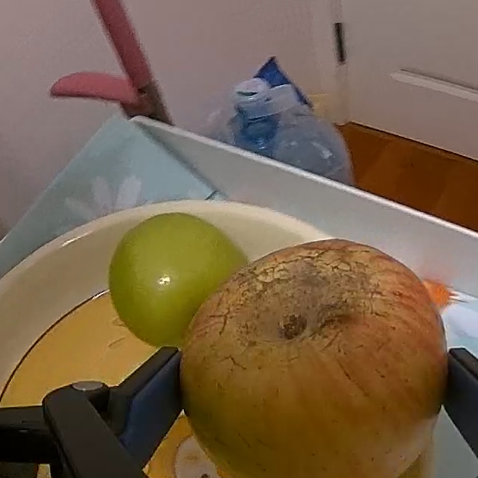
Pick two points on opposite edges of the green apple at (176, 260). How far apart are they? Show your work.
Actual size ≈ 5.1 cm
Edge pixels: (123, 323), (208, 223)
Size in pixels = √((208 - 123)² + (323 - 223)²) = 131 px
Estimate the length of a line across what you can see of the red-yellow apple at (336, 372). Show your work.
Actual size ≈ 5.8 cm
Edge pixels: (183, 395), (446, 356)
Size in pixels = √((446 - 183)² + (395 - 356)²) = 266 px
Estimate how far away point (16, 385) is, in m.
0.222
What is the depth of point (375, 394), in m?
0.109
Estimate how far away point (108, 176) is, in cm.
26.4
